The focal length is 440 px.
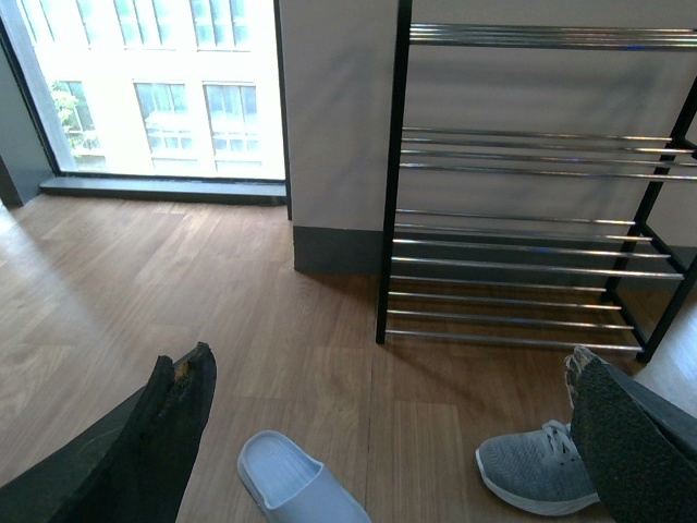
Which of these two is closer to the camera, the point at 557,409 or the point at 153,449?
the point at 153,449

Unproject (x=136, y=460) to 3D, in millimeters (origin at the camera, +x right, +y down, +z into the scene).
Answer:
(-33, 30, 68)

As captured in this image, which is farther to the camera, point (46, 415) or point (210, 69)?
point (210, 69)

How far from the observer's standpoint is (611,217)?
0.88 meters

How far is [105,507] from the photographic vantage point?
6.1cm

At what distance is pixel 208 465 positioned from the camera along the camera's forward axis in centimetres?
61.9

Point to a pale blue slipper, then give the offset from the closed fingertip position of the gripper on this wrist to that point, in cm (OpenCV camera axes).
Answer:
[294, 484], offset (-8.0, 26.5, 47.0)

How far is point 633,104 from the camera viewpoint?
0.72 m

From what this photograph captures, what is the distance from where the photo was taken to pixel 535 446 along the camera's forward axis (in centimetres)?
61.2

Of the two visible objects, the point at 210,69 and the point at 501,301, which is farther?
the point at 210,69

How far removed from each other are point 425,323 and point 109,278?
739mm

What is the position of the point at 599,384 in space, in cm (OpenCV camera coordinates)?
(5.0, 2.3, 8.5)

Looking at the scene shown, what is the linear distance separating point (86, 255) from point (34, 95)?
71.0 cm

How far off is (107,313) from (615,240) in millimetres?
1055

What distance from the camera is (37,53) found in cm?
142.6

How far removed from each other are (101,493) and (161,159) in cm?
172.3

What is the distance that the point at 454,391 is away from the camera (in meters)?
0.73

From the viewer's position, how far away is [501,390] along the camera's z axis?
72.6 centimetres
